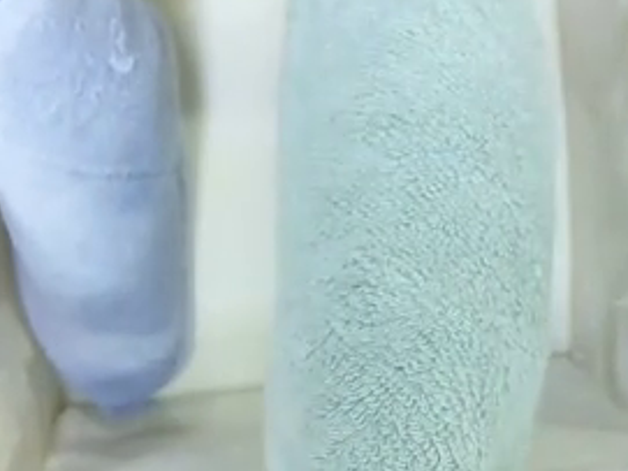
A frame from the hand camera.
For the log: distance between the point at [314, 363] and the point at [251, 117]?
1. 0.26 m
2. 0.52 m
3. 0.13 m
1
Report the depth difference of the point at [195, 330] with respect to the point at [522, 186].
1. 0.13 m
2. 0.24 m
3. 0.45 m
2
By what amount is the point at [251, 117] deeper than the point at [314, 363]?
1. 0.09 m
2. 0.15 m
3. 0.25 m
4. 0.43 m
3
